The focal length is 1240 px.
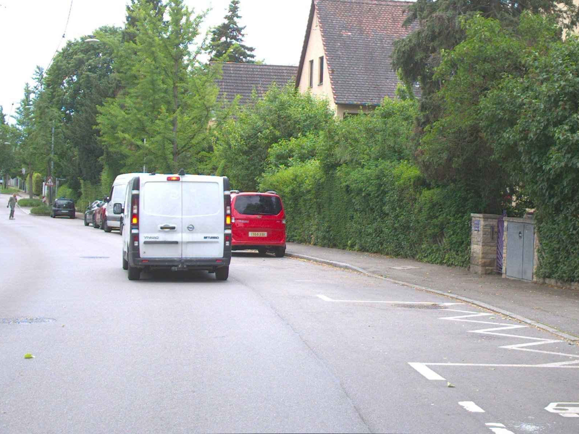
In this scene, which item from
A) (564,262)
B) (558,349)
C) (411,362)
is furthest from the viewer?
(564,262)

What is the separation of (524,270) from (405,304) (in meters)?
5.25

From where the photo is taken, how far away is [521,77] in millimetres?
24938

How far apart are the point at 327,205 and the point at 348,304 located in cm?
1886

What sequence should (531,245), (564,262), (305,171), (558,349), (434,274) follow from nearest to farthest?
1. (558,349)
2. (564,262)
3. (531,245)
4. (434,274)
5. (305,171)

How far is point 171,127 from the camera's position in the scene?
68.0 m

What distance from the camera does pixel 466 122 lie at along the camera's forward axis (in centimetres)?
2328

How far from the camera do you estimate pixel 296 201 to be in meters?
40.5

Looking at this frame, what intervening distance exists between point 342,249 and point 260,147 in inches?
539

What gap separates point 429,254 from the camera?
94.5 ft

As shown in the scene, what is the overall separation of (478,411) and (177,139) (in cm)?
5844

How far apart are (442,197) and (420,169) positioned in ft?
6.35

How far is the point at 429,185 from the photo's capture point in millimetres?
28278

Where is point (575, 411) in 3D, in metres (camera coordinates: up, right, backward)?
(-1.47, 2.18, -9.45)

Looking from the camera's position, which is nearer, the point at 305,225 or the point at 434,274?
the point at 434,274

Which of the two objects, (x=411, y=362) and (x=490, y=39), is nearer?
(x=411, y=362)

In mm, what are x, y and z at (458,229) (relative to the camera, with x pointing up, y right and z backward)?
(-269, 3623, -26631)

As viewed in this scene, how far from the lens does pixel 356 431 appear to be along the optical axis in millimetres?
8494

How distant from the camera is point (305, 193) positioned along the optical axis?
130ft

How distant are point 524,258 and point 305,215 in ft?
57.6

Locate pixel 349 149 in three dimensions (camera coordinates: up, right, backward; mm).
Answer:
(1840, 1645, -34107)

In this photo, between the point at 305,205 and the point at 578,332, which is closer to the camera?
the point at 578,332

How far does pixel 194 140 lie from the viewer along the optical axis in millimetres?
69309
